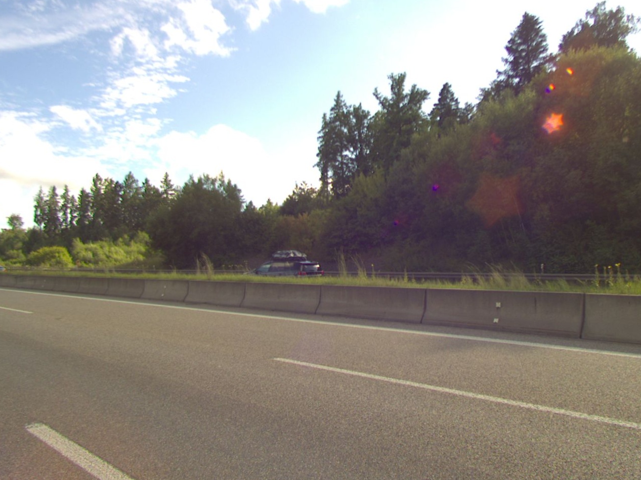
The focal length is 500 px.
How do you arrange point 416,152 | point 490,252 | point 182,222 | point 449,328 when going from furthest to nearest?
point 182,222, point 416,152, point 490,252, point 449,328

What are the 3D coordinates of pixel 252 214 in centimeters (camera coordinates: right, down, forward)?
(-778, -275, 5844)

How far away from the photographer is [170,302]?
1945 centimetres

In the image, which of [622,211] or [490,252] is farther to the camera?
[490,252]

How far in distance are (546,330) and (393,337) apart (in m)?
2.93

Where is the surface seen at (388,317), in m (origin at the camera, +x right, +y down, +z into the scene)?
(1.67, 1.82, 12.13)

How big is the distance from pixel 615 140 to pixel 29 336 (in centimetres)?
2875

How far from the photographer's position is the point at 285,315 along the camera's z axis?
14140mm

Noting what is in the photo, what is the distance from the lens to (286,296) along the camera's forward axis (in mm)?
15101

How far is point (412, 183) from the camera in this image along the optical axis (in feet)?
138

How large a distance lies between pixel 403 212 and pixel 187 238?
2922cm

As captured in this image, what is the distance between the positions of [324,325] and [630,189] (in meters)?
21.2

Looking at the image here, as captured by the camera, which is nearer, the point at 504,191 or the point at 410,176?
the point at 504,191

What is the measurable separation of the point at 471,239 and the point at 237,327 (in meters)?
26.3

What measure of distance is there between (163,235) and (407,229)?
32.6 meters

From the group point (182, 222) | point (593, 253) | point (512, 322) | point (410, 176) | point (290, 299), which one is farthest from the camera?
point (182, 222)

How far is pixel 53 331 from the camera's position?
11555 mm

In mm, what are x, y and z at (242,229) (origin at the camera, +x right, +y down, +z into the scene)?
(-8790, -1167, 57562)

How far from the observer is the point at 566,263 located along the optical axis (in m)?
28.9

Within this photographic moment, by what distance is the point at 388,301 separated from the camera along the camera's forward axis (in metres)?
12.3

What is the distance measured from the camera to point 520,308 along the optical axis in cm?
999

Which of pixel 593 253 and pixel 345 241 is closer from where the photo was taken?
pixel 593 253

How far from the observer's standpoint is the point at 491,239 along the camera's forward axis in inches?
1361
